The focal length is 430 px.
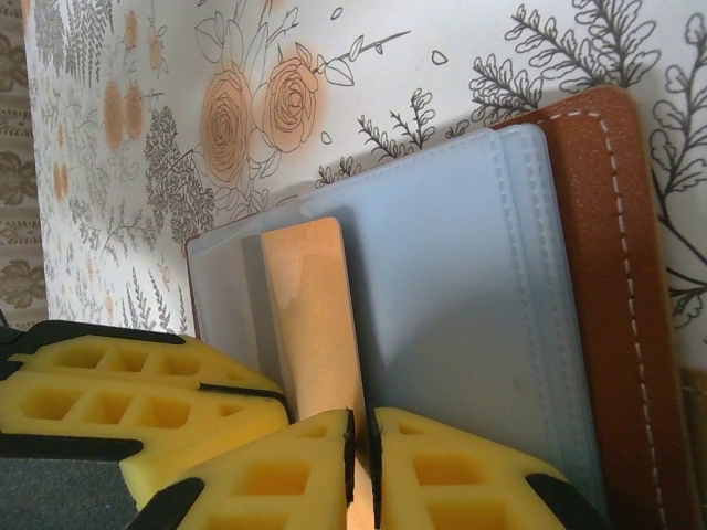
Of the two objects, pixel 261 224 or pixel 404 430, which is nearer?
pixel 404 430

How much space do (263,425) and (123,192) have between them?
0.675 ft

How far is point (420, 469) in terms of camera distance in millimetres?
71

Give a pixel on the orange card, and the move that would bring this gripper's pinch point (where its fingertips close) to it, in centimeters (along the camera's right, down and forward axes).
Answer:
(308, 309), offset (-1.3, -2.5, 0.9)

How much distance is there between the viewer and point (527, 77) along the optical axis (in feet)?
0.238

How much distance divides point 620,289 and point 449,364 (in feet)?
0.103

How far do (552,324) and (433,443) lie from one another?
28 millimetres

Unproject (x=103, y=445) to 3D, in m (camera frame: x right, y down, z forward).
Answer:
(-0.050, 0.036, 0.084)

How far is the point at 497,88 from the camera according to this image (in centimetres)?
7.7

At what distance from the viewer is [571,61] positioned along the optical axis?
67 mm

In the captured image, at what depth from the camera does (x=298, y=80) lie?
11.9 centimetres

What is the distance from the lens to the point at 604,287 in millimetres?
62

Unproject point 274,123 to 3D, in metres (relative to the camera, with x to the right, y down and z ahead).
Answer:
(-0.025, -0.043, 0.130)

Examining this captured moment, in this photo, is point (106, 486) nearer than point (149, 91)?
Yes

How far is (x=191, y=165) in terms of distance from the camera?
17.7cm

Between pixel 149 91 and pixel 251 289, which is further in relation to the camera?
pixel 149 91

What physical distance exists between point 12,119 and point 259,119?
0.591 metres

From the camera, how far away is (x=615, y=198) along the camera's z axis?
0.198ft
